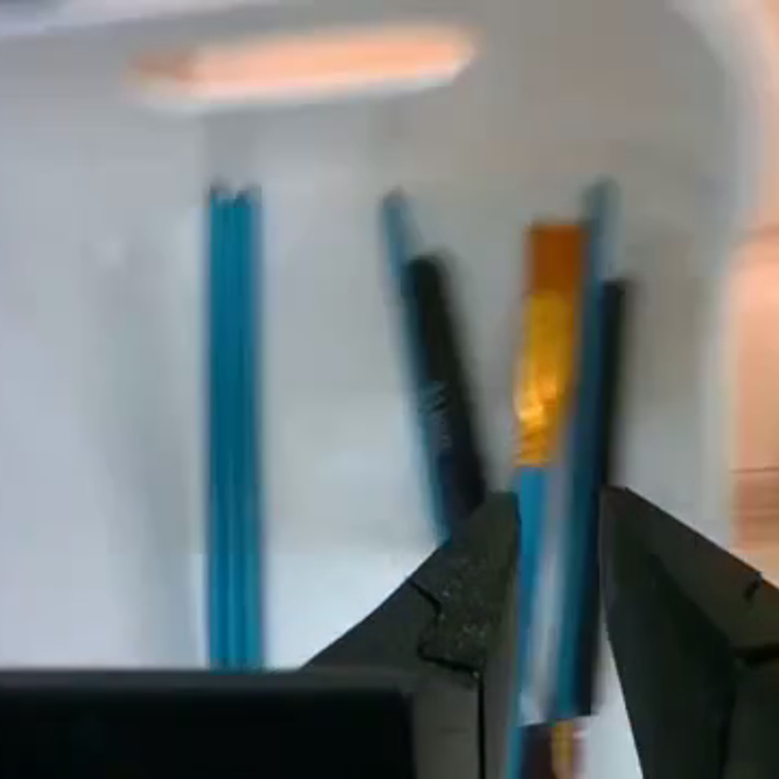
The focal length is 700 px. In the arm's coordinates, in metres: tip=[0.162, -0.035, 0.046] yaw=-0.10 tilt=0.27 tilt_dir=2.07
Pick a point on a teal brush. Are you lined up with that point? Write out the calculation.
Teal brush: at (583, 433)
Spot straight below the gripper: (575, 444)
Offset right in the picture ~ 0.002 m
Offset up in the picture ~ 0.002 m
Picture right, in the arm's axes = (cos(yaw), sin(yaw)) = (cos(-0.10), sin(-0.10)) = (0.995, -0.100)
Picture up, in the arm's axes = (-sin(yaw), cos(yaw)) = (0.100, 0.995)
Move = offset right * picture right + offset up * picture up = 0.002 * (0.995, -0.100) + 0.002 * (0.100, 0.995) = (0.002, 0.002) m
Goal = tip + move = (0.162, -0.035) + (0.002, 0.002) = (0.164, -0.033) m
Distance to move = sqrt(0.002**2 + 0.002**2) = 0.003 m
Lined up (within 0.02 m)? 0.003 < 0.02, so yes
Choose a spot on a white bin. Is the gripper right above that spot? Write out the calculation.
White bin: at (14, 325)
Spot straight below the gripper: (575, 444)
Offset right in the picture ~ -0.123 m
Offset up in the picture ~ 0.030 m
Picture right, in the arm's axes = (cos(yaw), sin(yaw)) = (cos(-0.10), sin(-0.10)) = (0.995, -0.100)
Picture up, in the arm's axes = (-sin(yaw), cos(yaw)) = (0.100, 0.995)
Move = offset right * picture right + offset up * picture up = -0.123 * (0.995, -0.100) + 0.030 * (0.100, 0.995) = (-0.119, 0.042) m
Goal = tip + move = (0.162, -0.035) + (-0.119, 0.042) = (0.043, 0.007) m
Distance to move = sqrt((-0.119)**2 + 0.042**2) = 0.126 m
Lined up (within 0.02 m)? 0.126 >= 0.02, so no
